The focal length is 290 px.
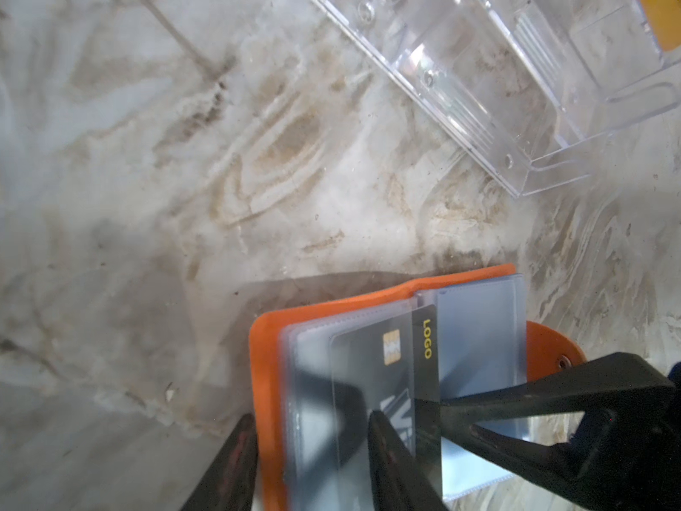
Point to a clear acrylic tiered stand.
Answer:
[505,88]

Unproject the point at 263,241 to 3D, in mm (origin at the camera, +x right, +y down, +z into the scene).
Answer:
(-27, -4, 98)

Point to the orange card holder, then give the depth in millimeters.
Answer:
(264, 355), 92 millimeters

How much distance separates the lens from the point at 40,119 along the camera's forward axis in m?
0.069

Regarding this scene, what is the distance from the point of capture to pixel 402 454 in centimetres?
7.5

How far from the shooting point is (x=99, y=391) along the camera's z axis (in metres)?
0.074

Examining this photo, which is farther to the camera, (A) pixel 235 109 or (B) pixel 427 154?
(B) pixel 427 154

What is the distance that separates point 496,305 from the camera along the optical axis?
14.8cm

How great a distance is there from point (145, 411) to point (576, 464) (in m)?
0.169

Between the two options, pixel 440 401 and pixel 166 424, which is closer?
pixel 166 424

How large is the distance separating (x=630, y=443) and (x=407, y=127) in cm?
14.4

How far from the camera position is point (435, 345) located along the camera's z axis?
124 mm

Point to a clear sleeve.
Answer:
[479, 337]

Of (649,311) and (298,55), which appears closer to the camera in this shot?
(298,55)

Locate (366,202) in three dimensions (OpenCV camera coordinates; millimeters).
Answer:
(10, -20, 120)

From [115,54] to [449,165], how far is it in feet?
0.435

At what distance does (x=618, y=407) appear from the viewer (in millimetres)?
114

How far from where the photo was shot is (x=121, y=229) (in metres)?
0.077

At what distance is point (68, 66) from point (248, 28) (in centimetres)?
5.3

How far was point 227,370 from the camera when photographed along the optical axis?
0.303 feet
